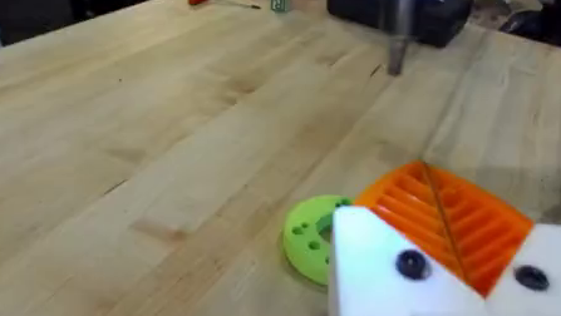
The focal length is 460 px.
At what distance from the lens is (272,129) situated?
51.4 centimetres

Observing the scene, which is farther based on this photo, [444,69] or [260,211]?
[444,69]

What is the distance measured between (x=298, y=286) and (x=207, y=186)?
0.136 meters

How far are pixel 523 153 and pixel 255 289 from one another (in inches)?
14.53

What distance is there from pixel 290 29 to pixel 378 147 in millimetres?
341

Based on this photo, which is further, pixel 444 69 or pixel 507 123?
pixel 444 69

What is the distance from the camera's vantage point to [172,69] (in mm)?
609

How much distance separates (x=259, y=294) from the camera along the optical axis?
0.337 metres

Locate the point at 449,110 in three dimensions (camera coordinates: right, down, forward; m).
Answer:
(0.223, -0.062, 0.586)

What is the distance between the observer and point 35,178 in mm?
419

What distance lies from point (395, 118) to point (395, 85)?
9.2 cm

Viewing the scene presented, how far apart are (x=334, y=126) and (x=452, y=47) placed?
0.364 meters

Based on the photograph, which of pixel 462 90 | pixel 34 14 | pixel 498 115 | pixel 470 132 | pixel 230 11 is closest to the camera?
pixel 470 132

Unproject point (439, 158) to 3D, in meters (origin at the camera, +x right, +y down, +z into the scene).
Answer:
(0.177, 0.001, 0.496)

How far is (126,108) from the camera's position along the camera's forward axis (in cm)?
52.4

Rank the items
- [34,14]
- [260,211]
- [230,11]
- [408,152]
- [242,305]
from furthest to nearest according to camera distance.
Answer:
1. [34,14]
2. [230,11]
3. [408,152]
4. [260,211]
5. [242,305]

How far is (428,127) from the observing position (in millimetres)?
549

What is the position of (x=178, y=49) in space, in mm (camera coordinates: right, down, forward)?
(-143, -155, 660)

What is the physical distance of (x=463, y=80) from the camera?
0.665m

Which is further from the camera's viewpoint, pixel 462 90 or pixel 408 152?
pixel 462 90

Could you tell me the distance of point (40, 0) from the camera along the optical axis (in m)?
3.049

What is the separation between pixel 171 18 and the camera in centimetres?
74.7

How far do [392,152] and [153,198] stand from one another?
25.5 cm
